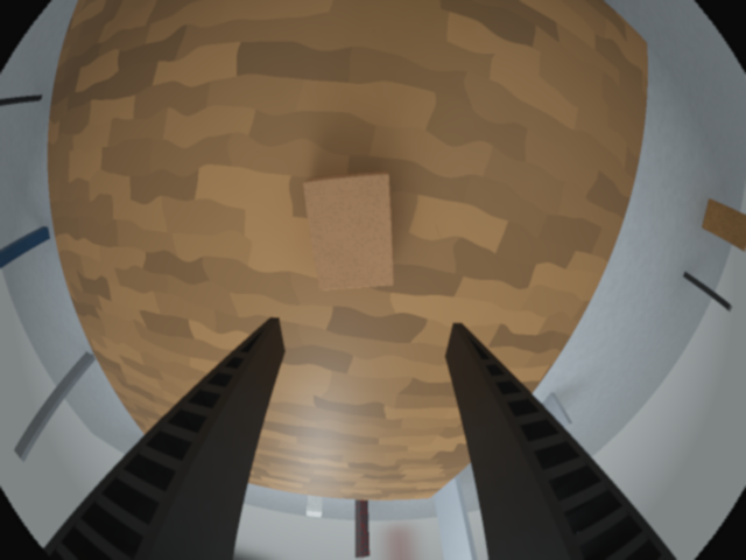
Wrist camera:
claw tip to the box @ <351, 230> distance: 0.090 meters.
lateral correction for pixel <477, 226>: Right.
pixel <325, 300>/pixel <347, 14> closer to jaws: Pixel <325, 300>.
pixel <477, 226> depth along approach from the jaw tips: 0.114 meters.
